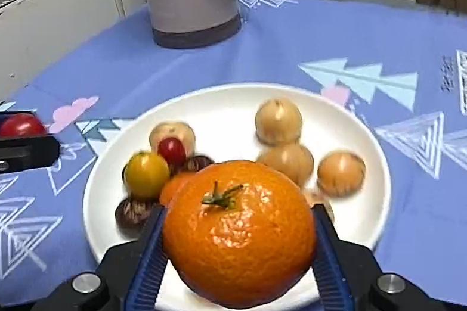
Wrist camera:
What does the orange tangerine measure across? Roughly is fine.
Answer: ~43 millimetres
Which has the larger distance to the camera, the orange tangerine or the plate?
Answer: The plate
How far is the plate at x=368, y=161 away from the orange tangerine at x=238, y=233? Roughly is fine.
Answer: ~238 millimetres
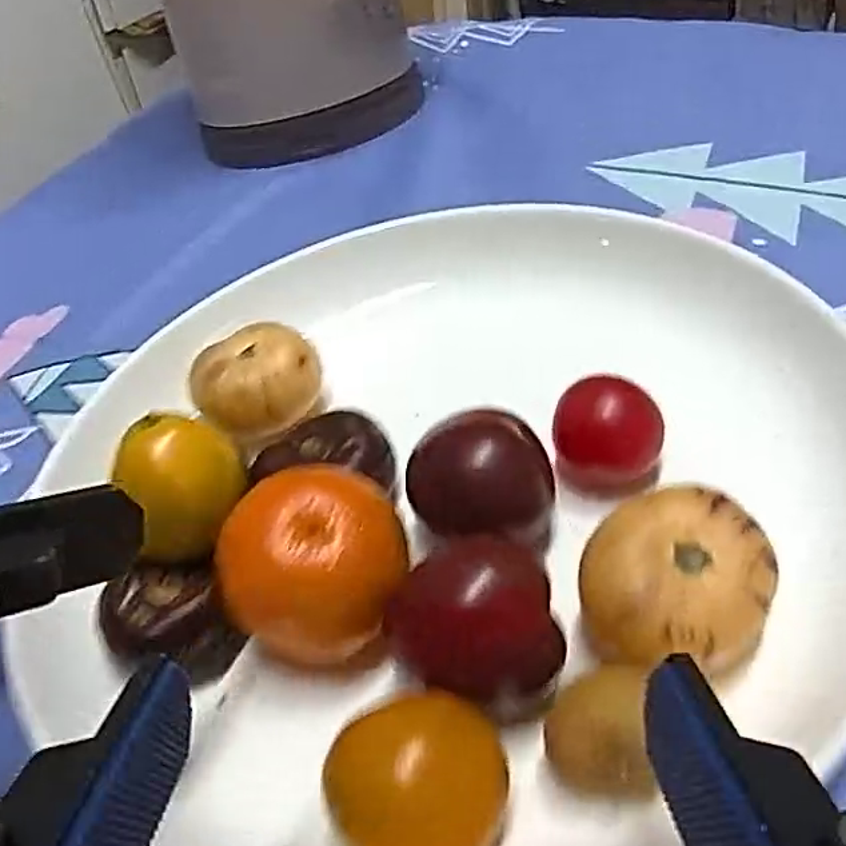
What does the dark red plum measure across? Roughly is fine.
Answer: ~36 millimetres
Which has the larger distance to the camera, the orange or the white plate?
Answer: The white plate
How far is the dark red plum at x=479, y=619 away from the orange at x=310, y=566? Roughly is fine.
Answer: ~42 millimetres
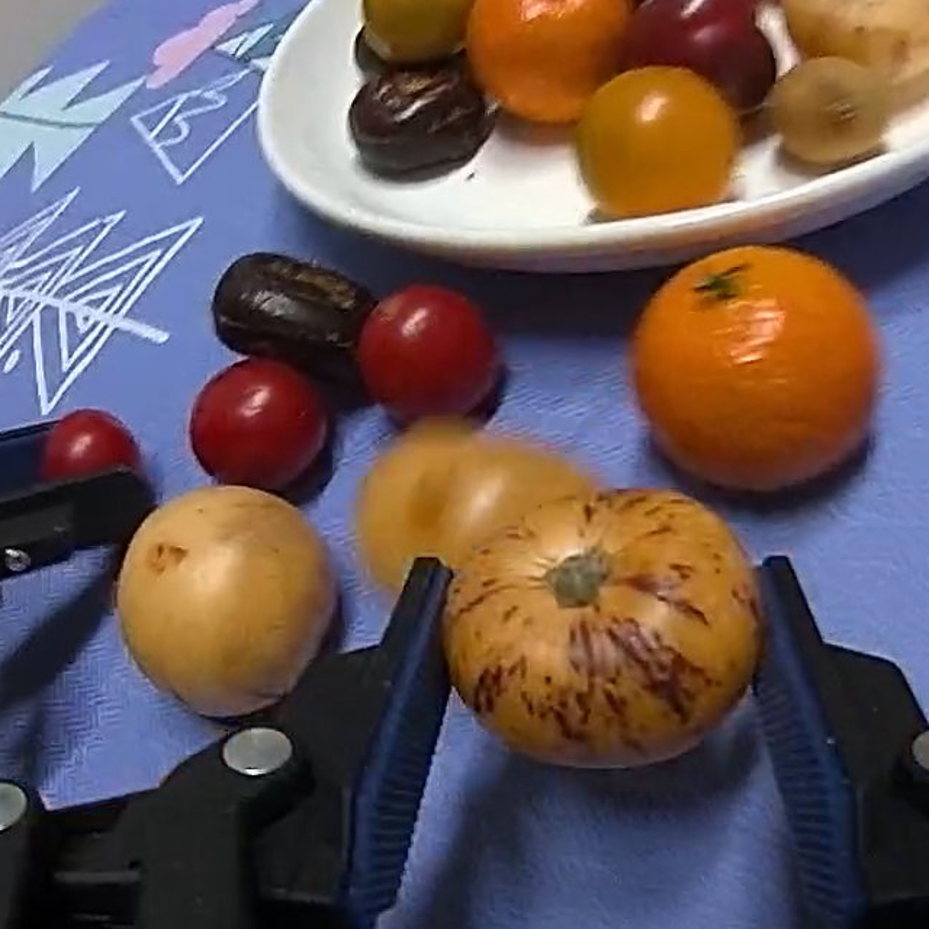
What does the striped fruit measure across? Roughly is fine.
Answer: ~40 millimetres
